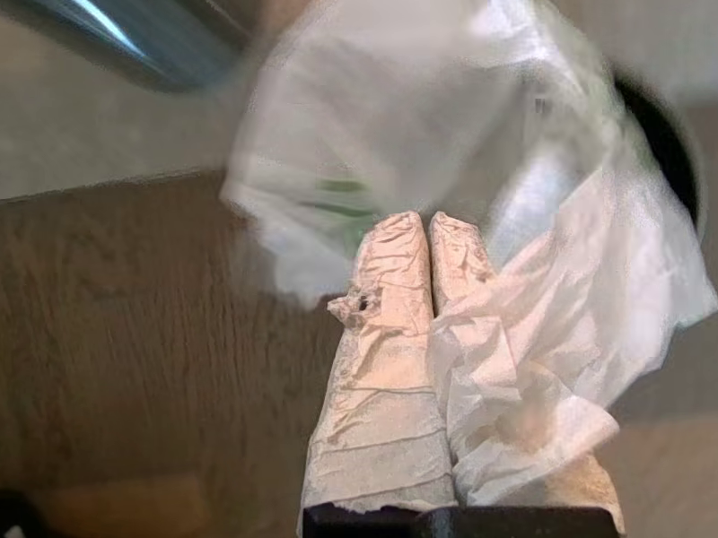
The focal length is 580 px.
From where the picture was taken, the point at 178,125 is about 0.688 meters away.
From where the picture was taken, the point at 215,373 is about 0.715 meters away.
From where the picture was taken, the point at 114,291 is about 0.714 meters away.
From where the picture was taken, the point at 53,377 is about 0.732 meters away.
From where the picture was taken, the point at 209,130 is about 0.686 meters away.
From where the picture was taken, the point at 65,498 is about 0.751 meters away.
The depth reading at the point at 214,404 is 0.720 meters.
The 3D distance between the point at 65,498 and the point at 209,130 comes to 0.504 meters.
